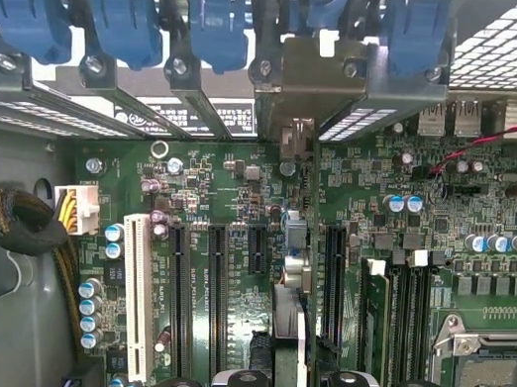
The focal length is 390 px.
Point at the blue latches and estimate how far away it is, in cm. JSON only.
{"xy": [218, 28], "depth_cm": 8.1}
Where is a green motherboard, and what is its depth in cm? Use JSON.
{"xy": [222, 181], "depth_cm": 20.4}
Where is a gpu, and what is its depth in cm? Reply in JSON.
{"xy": [290, 319], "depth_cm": 14.1}
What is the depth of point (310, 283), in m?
0.148
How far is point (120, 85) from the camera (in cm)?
9.7
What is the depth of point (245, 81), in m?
0.096
